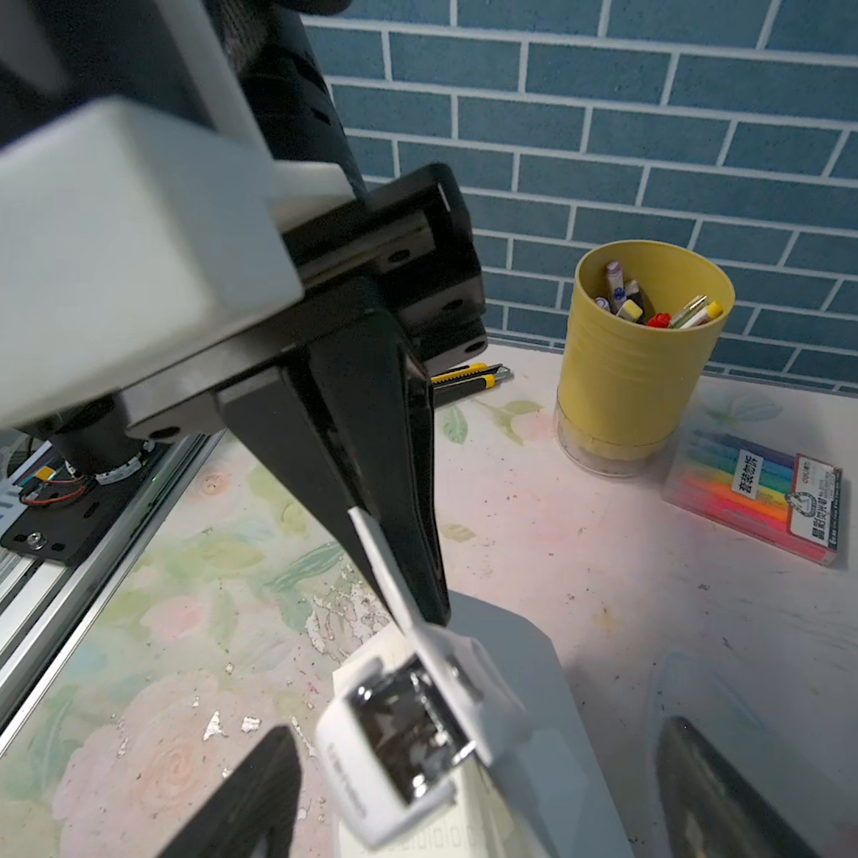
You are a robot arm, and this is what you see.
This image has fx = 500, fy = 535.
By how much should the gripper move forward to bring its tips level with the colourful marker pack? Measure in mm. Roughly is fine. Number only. 329
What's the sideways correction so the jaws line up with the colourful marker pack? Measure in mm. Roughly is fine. 272 to the right
